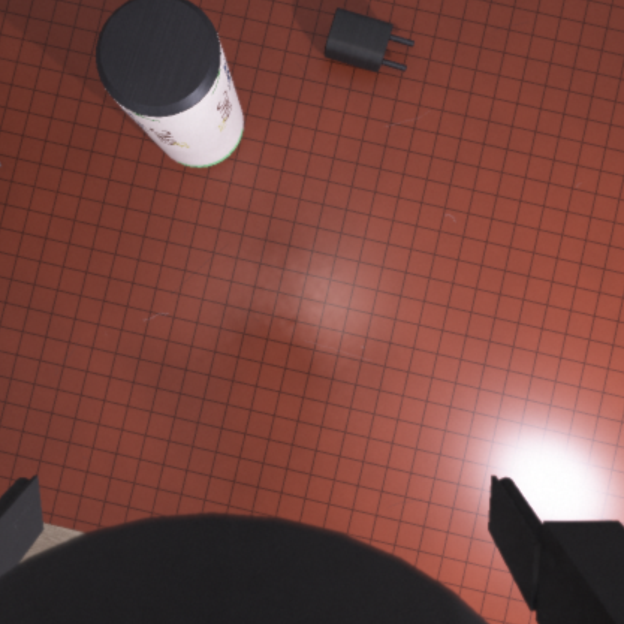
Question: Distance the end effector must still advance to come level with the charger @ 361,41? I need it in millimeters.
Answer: 281 millimeters

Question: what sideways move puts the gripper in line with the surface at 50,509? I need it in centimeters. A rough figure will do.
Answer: left 18 centimeters

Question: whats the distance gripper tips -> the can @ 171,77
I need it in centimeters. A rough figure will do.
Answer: 22 centimeters

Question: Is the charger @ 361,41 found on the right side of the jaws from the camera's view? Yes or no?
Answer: yes

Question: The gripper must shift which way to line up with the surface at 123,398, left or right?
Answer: left

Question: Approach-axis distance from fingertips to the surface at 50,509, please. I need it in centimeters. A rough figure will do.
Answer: 23 centimeters

